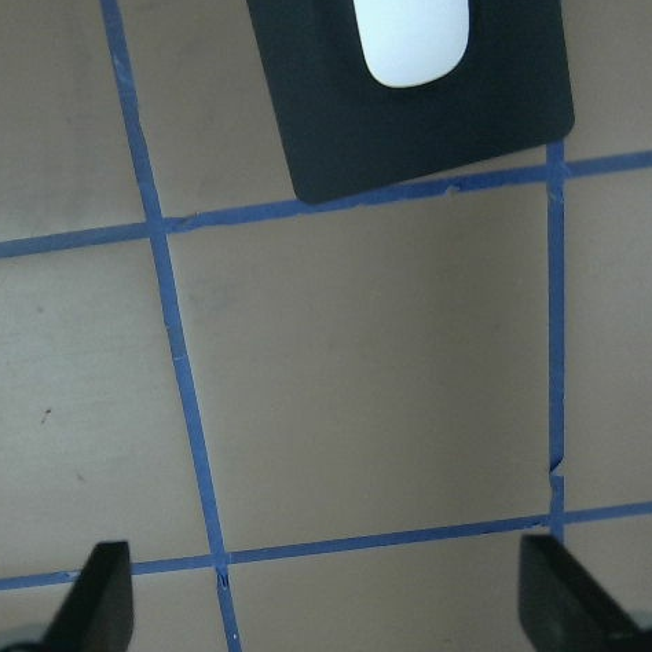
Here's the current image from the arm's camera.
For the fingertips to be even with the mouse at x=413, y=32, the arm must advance 0.200 m.
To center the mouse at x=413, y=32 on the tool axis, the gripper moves 0.062 m to the right and 0.197 m up.
